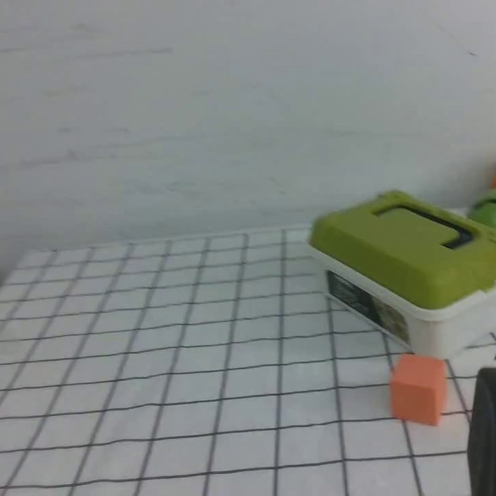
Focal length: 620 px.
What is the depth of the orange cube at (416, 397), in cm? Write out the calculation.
True span ~ 4.2 cm
Endpoints: (413, 421), (423, 356)
Span in pixels = sqrt((423 - 413)**2 + (421 - 356)**2) = 66 px
Distance from the camera = focal length * true span / span in pixels = 620 * 4.2 / 66 = 39.5 cm
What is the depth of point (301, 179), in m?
0.690
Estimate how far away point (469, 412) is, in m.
0.412
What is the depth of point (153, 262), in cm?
64.9
